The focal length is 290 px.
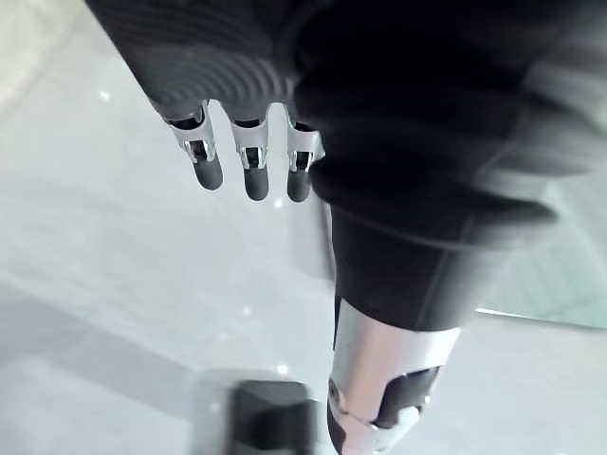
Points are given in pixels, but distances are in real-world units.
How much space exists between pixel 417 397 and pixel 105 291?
19.2 centimetres

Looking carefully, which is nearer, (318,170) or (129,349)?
(318,170)

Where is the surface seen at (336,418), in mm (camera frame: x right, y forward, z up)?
(8, 93, -60)

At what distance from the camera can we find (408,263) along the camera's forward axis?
0.201 ft

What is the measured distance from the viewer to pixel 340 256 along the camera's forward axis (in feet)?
0.25

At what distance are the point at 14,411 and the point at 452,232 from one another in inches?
8.49

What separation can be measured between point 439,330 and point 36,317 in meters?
0.22

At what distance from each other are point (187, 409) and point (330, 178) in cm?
16.6

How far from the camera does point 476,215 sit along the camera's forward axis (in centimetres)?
5.5

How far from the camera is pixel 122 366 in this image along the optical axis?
16.4 centimetres

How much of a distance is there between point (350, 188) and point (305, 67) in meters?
0.03

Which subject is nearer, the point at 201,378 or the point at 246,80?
the point at 246,80

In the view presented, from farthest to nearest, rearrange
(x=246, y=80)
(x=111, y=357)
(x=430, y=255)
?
(x=111, y=357)
(x=246, y=80)
(x=430, y=255)

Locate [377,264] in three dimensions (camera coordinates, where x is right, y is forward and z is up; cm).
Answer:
(1.5, 6.5, -0.7)

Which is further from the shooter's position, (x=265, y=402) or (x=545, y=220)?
(x=265, y=402)

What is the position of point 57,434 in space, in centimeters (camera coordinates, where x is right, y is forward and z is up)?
(-12.7, 14.0, -10.0)

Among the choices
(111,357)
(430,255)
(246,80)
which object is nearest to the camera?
(430,255)

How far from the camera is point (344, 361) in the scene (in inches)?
3.36

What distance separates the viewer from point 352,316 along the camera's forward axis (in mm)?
78

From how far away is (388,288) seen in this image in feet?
0.22

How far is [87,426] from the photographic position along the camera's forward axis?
5.73 inches

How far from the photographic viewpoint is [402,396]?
0.08 meters

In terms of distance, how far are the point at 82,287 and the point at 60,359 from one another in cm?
4.3
